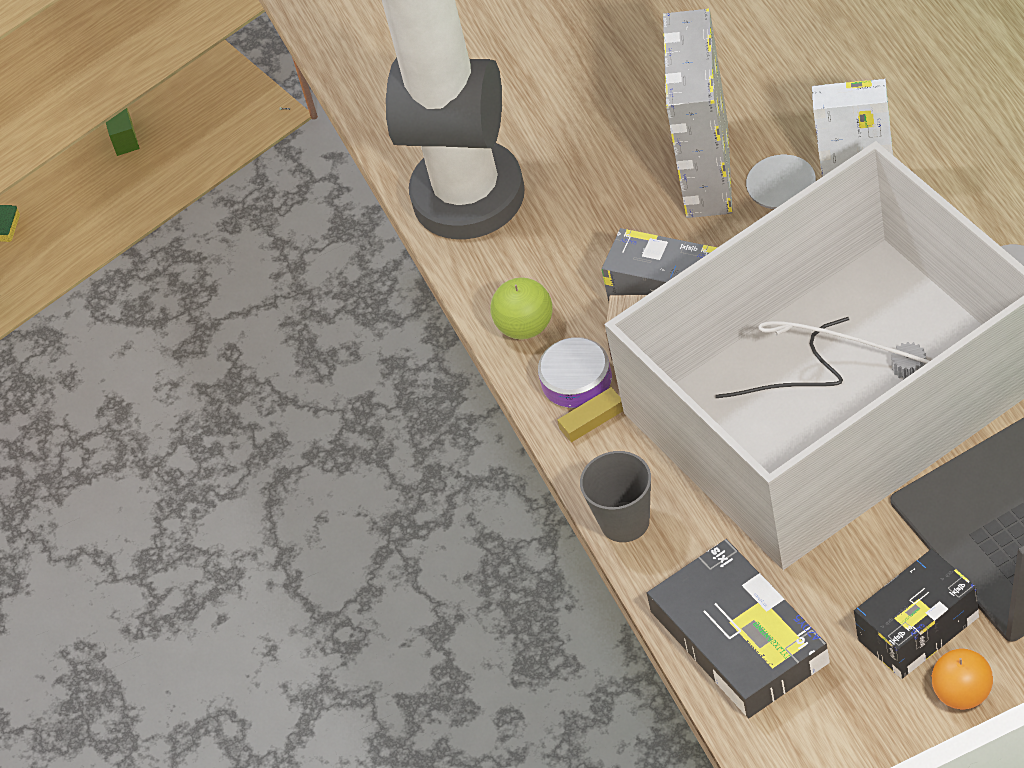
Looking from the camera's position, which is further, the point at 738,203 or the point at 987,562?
the point at 738,203

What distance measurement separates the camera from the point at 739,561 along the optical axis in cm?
368.3

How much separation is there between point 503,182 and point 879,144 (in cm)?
50.1

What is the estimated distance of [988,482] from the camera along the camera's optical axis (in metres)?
3.73

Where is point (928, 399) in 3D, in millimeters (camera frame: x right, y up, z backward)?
(465, -17, -3680)

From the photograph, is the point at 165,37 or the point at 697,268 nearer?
the point at 697,268

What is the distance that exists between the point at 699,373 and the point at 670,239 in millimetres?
168

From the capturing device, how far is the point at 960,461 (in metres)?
3.75

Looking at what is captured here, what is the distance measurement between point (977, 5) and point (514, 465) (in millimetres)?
1177

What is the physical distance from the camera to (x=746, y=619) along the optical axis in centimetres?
363.5

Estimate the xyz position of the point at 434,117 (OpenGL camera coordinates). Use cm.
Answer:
(-9.3, 31.9, -394.5)

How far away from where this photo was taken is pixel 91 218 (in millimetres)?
5454

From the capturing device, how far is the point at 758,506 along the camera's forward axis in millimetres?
3660

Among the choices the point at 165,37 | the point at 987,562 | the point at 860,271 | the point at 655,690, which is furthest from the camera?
the point at 165,37

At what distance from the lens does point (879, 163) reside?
3864mm

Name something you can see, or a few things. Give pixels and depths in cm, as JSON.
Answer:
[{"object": "gear", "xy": [907, 363], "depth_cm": 383.5}]

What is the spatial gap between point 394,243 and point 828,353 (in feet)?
5.10

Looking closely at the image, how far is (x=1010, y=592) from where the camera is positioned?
11.930 ft
